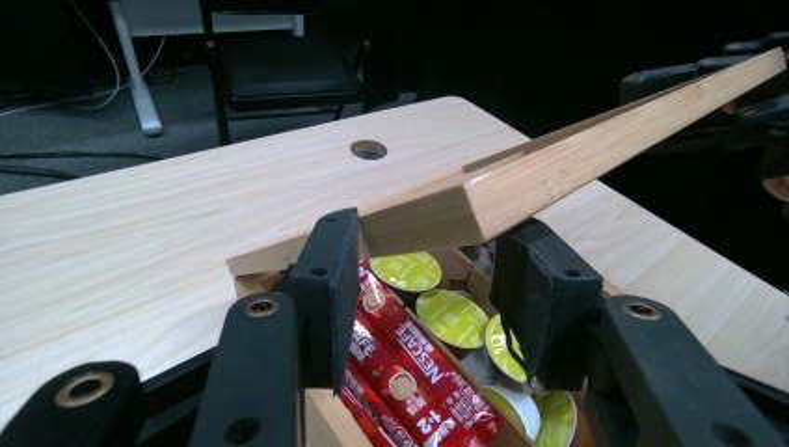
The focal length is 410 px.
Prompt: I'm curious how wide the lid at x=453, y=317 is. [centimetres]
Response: 5.0 cm

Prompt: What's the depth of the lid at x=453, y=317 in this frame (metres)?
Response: 0.265 m

